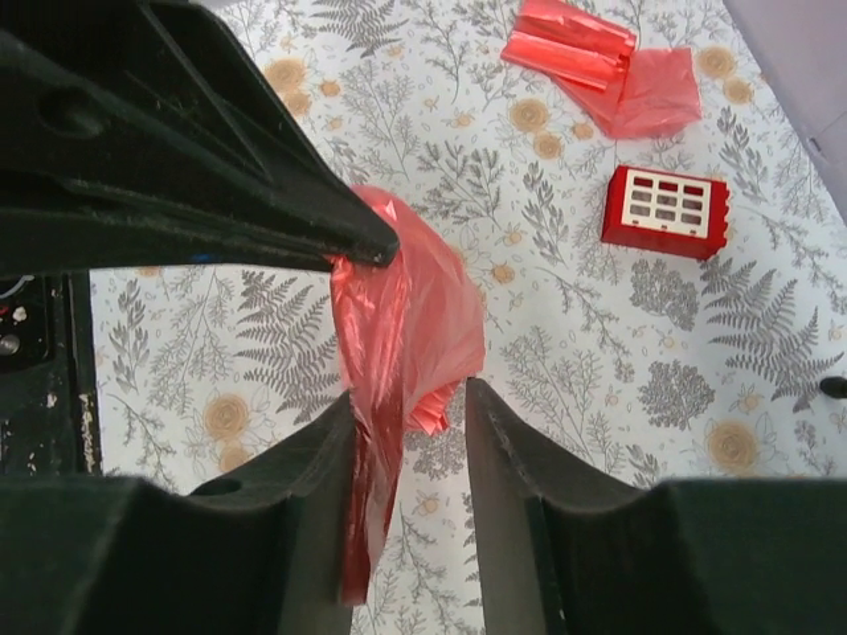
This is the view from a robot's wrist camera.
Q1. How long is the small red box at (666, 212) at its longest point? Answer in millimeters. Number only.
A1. 101

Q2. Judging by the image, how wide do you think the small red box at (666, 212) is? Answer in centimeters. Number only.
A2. 6.7

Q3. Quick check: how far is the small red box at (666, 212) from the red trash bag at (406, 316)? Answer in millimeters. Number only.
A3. 393

